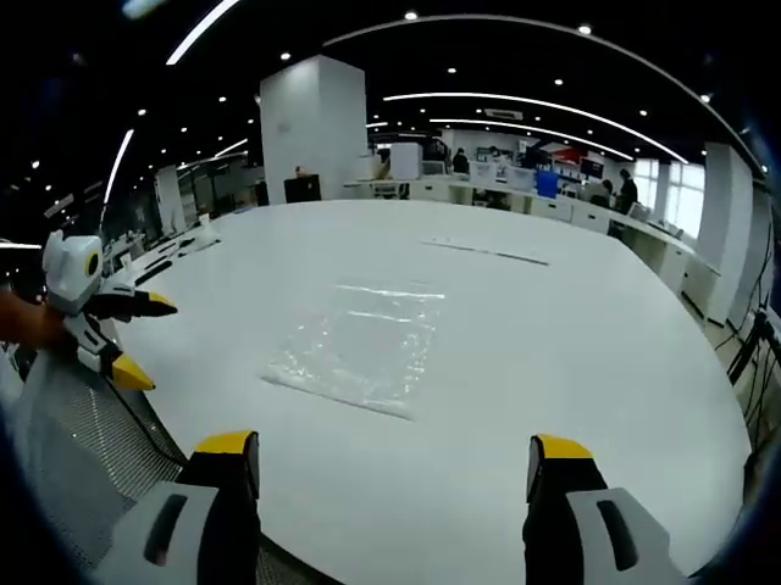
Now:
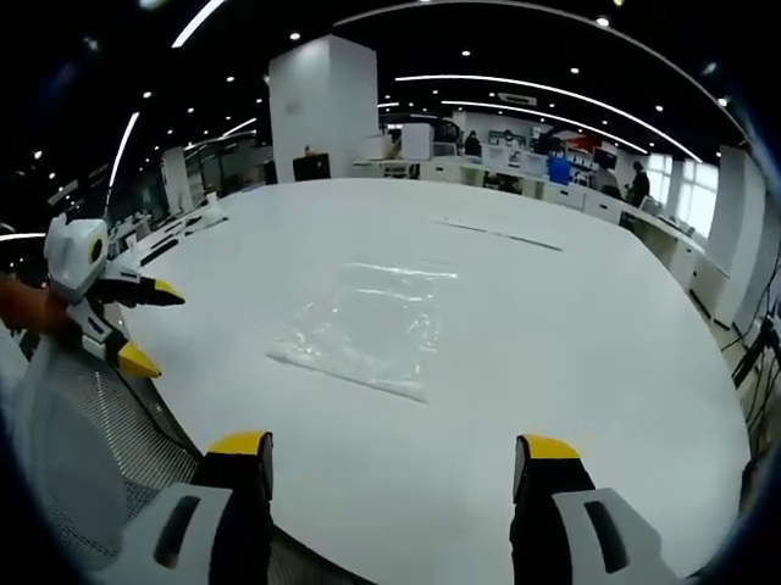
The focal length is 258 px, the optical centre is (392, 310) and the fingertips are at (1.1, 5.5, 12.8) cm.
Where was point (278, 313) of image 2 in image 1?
[270, 335]
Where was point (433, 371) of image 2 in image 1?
[424, 389]
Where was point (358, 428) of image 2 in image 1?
[349, 446]
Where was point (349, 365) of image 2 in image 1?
[341, 386]
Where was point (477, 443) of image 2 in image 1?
[469, 458]
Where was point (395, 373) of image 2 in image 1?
[386, 393]
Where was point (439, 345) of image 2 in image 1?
[428, 364]
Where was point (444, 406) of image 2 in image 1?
[435, 423]
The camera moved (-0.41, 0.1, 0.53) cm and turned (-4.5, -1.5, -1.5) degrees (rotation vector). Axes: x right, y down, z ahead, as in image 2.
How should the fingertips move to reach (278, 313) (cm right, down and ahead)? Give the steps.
In image 1: (270, 335)
Lens distortion: small
Without the rotation = (270, 335) rotated by (4.5, 1.5, 1.5) degrees = (278, 311)
Disparity in y = 311 - 313 = -2 px, too small to triangulate
Depth: about 29.8 cm
Right of the camera: about -14.1 cm
Down from the camera: about 0.4 cm
Offset = (right, down, depth) - fingertips = (-14.1, 0.4, 29.8) - (1.1, 5.5, 12.8) = (-15.2, -5.1, 17.0) cm
Would closing now pinch that exact spot? no
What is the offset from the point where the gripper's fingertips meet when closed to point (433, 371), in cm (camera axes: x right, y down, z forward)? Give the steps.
In image 1: (424, 389)
Lens distortion: small
Without the rotation = (424, 389) rotated by (4.5, 1.5, 1.5) degrees = (428, 368)
Disparity in x = 428 - 433 = -5 px, too small to triangulate
Depth: about 22.5 cm
Right of the camera: about 3.7 cm
Down from the camera: about 5.5 cm
Offset = (right, down, depth) - fingertips = (3.7, 5.5, 22.5) - (1.1, 5.5, 12.8) = (2.6, 0.0, 9.7) cm
Would closing now pinch that exact spot? no
